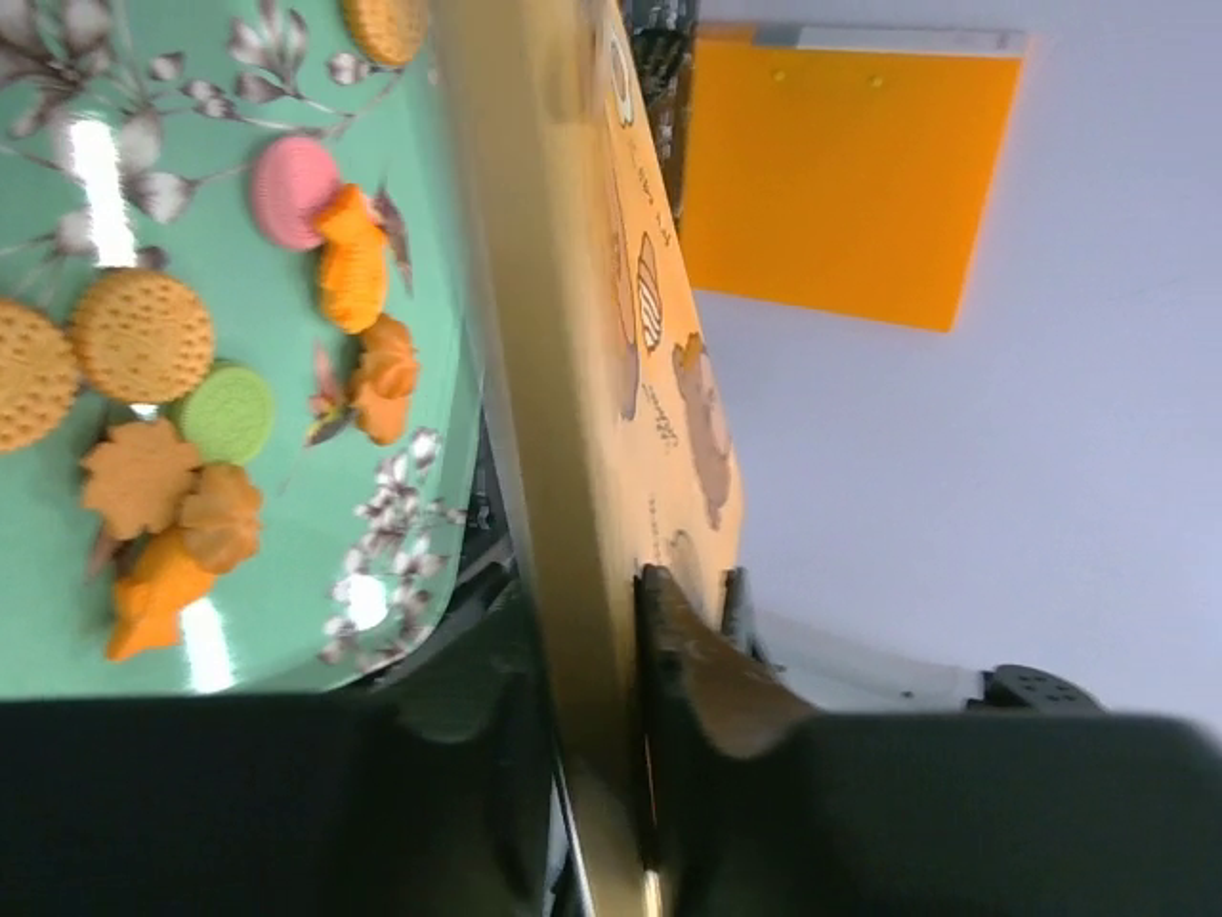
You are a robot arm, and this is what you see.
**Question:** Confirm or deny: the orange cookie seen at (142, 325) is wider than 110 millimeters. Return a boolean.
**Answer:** false

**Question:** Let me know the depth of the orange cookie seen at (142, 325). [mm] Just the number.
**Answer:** 254

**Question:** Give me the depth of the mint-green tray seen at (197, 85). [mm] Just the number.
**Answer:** 262

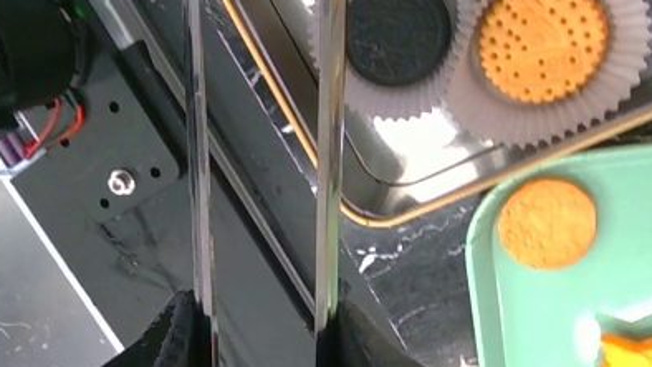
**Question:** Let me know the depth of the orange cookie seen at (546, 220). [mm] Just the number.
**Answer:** 287

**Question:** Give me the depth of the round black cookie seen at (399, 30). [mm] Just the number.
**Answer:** 270

